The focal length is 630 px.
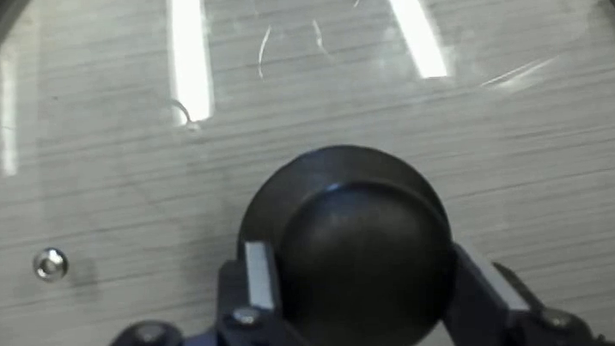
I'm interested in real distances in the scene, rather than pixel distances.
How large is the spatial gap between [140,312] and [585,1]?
0.175 m

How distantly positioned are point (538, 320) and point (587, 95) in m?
0.113

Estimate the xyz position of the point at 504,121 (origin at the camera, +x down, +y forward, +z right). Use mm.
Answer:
(-16, 214, 63)

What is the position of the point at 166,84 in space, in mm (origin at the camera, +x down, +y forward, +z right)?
(-28, 196, -44)

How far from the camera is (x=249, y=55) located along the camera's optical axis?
0.200 m

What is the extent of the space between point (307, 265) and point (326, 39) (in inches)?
3.28

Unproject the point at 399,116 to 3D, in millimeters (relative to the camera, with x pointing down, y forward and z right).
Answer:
(-18, 209, 29)

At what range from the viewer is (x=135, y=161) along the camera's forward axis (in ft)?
0.645

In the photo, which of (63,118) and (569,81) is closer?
(63,118)

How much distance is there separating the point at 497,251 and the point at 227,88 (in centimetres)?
10.5

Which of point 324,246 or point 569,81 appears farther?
point 569,81

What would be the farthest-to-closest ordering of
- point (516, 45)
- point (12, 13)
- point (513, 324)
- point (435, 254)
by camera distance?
point (516, 45)
point (12, 13)
point (435, 254)
point (513, 324)

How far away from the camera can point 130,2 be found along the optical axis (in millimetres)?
193

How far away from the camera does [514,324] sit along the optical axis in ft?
0.438

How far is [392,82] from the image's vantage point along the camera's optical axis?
0.207 metres

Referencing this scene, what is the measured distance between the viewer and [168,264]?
20.1 centimetres

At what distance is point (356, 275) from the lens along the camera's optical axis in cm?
15.1

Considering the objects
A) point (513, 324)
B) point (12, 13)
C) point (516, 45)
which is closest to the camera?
point (513, 324)

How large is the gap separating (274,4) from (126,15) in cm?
4.6

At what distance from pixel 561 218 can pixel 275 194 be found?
10.8 centimetres

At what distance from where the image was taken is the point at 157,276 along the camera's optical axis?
0.658 feet

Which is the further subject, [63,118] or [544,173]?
[544,173]

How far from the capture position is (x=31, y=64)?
0.190 m
